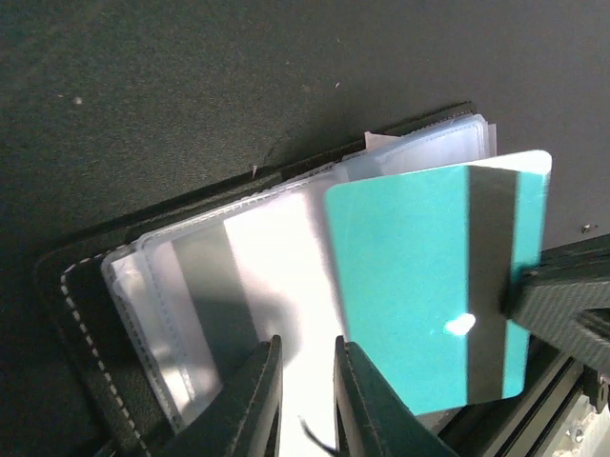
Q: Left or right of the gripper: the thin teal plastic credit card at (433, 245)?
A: right
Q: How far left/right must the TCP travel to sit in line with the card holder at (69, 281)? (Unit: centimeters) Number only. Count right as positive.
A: -4.6
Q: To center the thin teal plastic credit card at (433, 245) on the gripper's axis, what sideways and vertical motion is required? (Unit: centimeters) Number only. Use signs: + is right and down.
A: [3.2, -2.6]
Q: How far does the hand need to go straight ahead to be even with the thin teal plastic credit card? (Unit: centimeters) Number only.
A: 1.5
